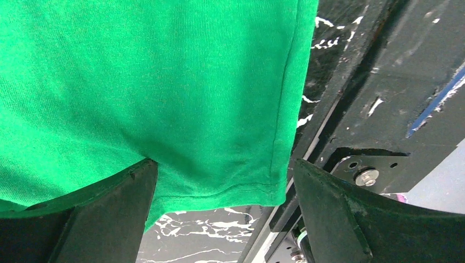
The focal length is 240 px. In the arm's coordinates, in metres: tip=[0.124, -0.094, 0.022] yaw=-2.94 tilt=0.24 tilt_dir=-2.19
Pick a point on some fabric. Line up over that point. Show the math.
Fabric: at (162, 79)
Going straight down, the gripper lands at: (224, 161)
Error right in the picture ≈ -0.028 m
Error up in the picture ≈ 0.059 m
Picture right, in the arm's axes = (cos(yaw), sin(yaw)) = (cos(-2.94), sin(-2.94)) = (-0.980, -0.200)
Picture up, in the arm's axes = (-sin(yaw), cos(yaw)) = (0.200, -0.980)
Move = error right * picture right + error up * picture up = -0.028 * (-0.980, -0.200) + 0.059 * (0.200, -0.980) = (0.039, -0.052) m
Goal = tip + move = (0.124, -0.094) + (0.039, -0.052) = (0.163, -0.146) m
Distance to move = sqrt(0.039^2 + (-0.052)^2) = 0.065 m
Lined up before the move (within 0.02 m)? 0.065 >= 0.02, so no
